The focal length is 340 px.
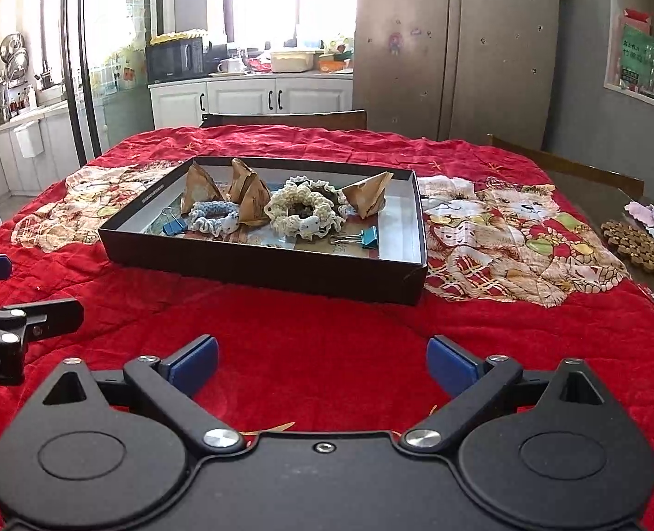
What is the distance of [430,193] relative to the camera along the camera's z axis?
0.46 meters

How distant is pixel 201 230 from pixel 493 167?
51.0 centimetres

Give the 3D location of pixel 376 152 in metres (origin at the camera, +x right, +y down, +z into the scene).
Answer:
(0.091, -0.204, 0.598)

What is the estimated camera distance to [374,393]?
0.699ft

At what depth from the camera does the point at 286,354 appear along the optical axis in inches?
9.39

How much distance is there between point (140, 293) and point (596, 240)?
55.0 cm

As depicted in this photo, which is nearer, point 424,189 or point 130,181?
point 424,189

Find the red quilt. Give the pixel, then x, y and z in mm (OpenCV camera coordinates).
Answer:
(326,324), at (0, 45, 263)

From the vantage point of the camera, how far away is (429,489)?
44mm

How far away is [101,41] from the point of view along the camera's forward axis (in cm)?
143.6

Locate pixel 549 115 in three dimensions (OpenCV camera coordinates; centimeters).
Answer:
(106.2, -70.2, 127.1)

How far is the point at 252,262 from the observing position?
28.2cm

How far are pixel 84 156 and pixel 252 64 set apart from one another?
117.1 cm

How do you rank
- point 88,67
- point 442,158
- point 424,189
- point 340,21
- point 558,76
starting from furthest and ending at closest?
point 340,21 > point 88,67 > point 558,76 > point 442,158 > point 424,189

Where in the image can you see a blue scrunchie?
(213, 216)

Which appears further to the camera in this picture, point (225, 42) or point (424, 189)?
point (225, 42)

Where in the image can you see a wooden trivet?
(638, 246)

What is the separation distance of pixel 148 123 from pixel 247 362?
2.43 m

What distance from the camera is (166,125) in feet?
6.52

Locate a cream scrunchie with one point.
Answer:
(301, 211)

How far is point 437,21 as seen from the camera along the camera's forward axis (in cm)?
111.5

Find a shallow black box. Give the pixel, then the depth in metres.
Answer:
[257, 264], 0.283 metres
